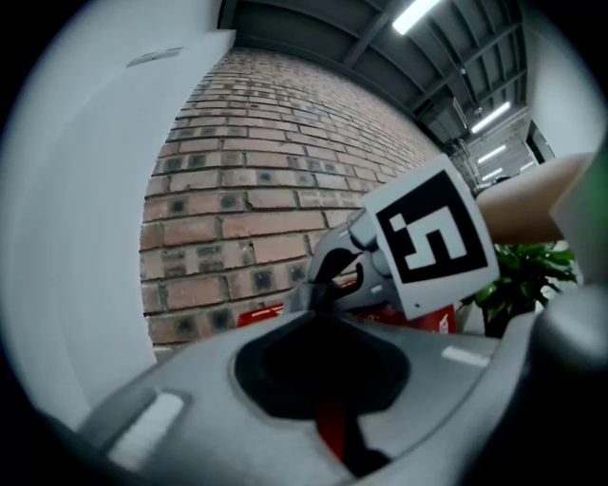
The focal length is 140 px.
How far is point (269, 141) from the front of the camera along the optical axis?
0.362 metres

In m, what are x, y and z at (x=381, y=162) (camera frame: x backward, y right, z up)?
(-0.586, 0.336, 0.369)

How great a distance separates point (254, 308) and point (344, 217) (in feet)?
1.030

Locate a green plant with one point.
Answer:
(523, 276)

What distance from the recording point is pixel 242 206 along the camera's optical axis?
0.288m

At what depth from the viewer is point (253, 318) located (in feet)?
0.640

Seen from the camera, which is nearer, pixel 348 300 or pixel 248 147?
pixel 348 300

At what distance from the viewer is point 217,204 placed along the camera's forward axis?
10.49 inches

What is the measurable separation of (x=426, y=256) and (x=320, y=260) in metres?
0.119

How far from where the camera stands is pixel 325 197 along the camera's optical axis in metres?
0.383

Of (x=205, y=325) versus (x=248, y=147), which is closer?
(x=205, y=325)

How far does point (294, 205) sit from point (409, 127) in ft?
6.914

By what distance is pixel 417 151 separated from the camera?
100.1 centimetres

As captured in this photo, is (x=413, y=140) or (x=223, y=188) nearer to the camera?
(x=223, y=188)

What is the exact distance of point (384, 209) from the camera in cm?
8.4

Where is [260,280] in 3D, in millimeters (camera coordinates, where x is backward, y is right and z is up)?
(-266, -96, -78)

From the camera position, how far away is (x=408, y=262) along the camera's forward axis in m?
0.074

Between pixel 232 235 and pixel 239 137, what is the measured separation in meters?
0.294
